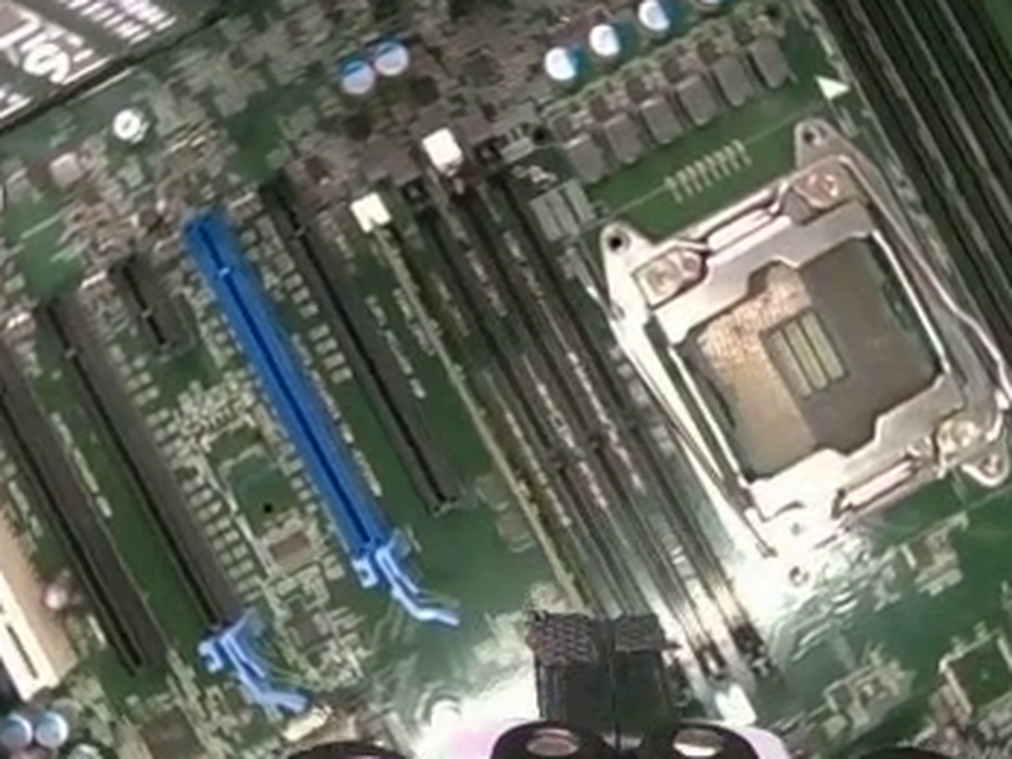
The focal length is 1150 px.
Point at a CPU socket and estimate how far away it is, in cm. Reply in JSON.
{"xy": [794, 328], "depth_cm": 28.9}
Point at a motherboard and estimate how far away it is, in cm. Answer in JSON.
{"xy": [657, 258], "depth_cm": 28.5}
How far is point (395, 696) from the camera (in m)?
0.284
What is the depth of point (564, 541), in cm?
28.6
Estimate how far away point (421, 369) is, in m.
0.287
